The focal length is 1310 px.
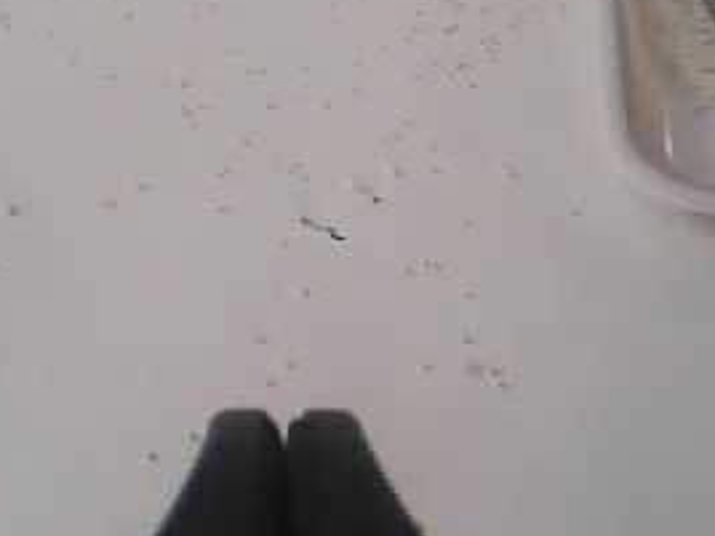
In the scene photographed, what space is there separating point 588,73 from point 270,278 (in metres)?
0.112

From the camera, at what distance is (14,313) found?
0.315m

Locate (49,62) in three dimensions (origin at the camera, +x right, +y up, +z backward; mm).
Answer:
(-92, 61, -384)

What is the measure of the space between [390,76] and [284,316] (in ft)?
0.303

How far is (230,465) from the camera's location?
104 millimetres

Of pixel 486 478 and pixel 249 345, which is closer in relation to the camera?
pixel 486 478

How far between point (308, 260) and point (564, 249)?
0.062m

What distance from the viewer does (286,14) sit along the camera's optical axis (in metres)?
0.394

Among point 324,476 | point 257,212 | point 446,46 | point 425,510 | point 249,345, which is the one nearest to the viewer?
point 324,476

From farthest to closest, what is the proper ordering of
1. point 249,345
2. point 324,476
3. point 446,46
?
point 446,46
point 249,345
point 324,476

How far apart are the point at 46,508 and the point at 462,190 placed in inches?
5.10

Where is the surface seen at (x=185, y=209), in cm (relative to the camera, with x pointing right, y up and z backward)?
(-4.4, 1.5, -33.7)

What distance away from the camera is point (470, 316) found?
12.11 inches

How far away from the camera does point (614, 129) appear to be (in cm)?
34.4

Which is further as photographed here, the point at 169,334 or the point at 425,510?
the point at 169,334

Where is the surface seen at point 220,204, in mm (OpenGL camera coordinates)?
(-36, 16, -338)

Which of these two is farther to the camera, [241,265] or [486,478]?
[241,265]

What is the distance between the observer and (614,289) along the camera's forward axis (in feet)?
1.021

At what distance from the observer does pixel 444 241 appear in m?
0.325

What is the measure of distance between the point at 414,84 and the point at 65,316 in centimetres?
12.0

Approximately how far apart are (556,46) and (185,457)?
166 millimetres

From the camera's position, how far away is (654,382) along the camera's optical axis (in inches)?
11.51

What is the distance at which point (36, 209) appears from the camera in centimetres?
34.0
